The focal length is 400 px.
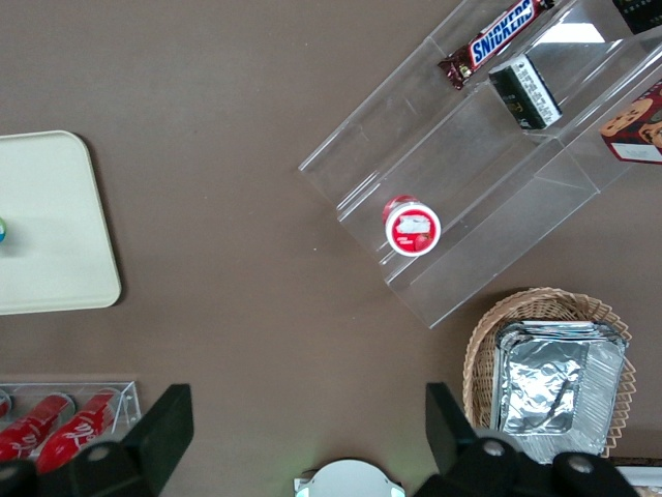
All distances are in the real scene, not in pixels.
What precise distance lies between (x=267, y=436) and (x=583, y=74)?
0.71 metres

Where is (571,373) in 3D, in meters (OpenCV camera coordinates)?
(0.331, 0.174, 0.555)

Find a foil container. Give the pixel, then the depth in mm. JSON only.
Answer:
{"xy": [559, 386], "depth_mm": 561}

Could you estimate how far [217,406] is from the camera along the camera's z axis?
0.67m

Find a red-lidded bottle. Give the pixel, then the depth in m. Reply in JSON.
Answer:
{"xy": [413, 227], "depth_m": 0.402}

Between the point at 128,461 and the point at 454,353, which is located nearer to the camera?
the point at 128,461

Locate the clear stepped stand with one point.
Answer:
[486, 186]

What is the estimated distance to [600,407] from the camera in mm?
566

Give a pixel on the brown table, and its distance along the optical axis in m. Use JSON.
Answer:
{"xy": [229, 124], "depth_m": 0.549}

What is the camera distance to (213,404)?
2.187 ft

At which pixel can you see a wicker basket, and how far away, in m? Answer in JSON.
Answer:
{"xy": [481, 347], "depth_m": 0.594}

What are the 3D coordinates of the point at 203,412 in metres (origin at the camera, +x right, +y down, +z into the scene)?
(-0.224, 0.277, 0.671)

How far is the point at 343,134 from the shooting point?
54.7 cm

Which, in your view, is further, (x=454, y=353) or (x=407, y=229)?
(x=454, y=353)

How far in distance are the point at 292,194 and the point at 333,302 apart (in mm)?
176

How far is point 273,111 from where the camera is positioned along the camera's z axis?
1.779ft

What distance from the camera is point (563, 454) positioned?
94 mm

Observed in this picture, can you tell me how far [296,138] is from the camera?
55.1 centimetres

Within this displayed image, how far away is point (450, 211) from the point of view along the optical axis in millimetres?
488

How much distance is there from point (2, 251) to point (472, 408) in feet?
2.48

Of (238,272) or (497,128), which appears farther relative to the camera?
(238,272)

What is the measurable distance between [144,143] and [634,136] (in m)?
0.58

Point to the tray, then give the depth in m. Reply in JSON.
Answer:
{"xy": [52, 229], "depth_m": 0.595}
